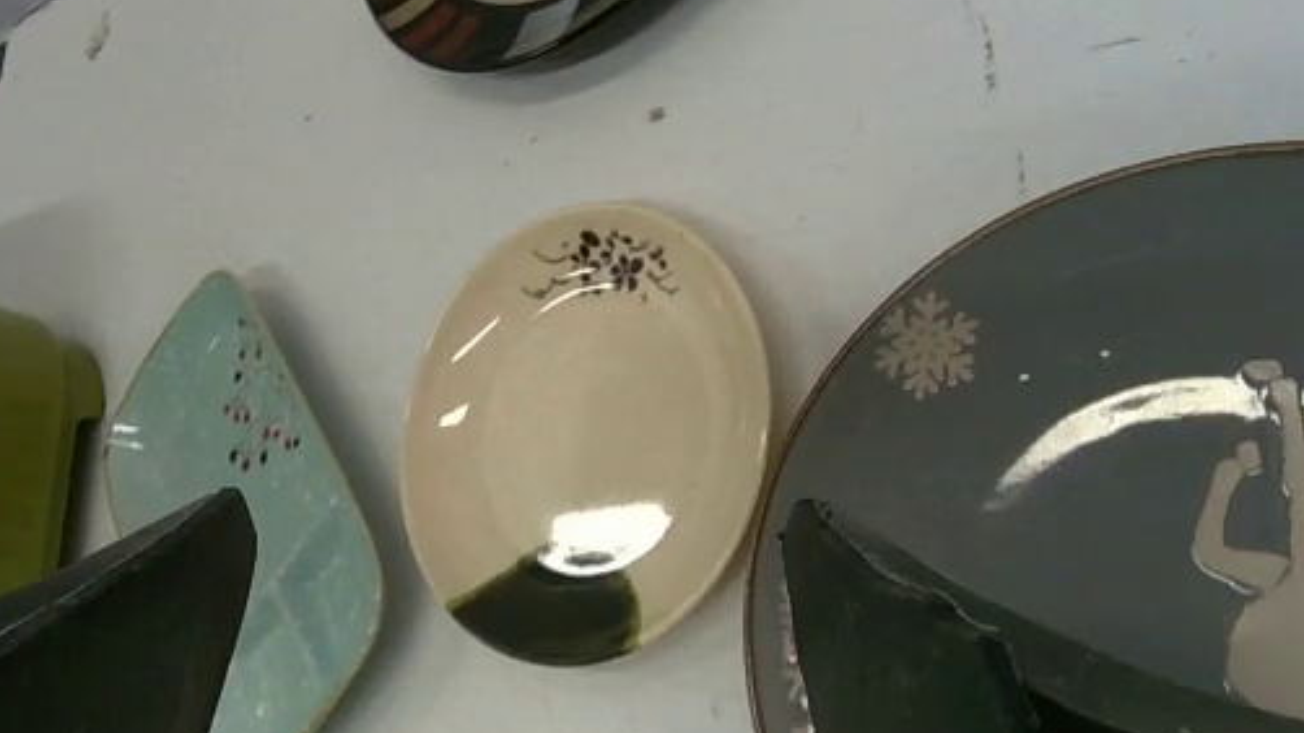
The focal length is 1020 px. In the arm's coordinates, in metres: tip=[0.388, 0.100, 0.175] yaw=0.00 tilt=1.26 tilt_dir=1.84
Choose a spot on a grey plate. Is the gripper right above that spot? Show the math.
Grey plate: pixel (1097, 414)
Where the gripper would land: (915, 602)
Offset right in the image ≈ 0.050 m
Offset up in the image ≈ 0.041 m
Image right, in the arm's axes = (cos(yaw), sin(yaw)) = (cos(0.00), sin(0.00)) = (1.000, 0.000)
Image up, in the arm's axes = (-sin(yaw), cos(yaw)) = (0.000, 1.000)
Move = offset right * image right + offset up * image up = 0.050 * (1.000, 0.000) + 0.041 * (0.000, 1.000) = (0.050, 0.041) m
Target = tip + move = (0.388, 0.100) + (0.050, 0.041) = (0.438, 0.141) m
Length of the move = sqrt(0.050^2 + 0.041^2) = 0.065 m
Lined up (within 0.02 m)? 0.065 >= 0.02, so no
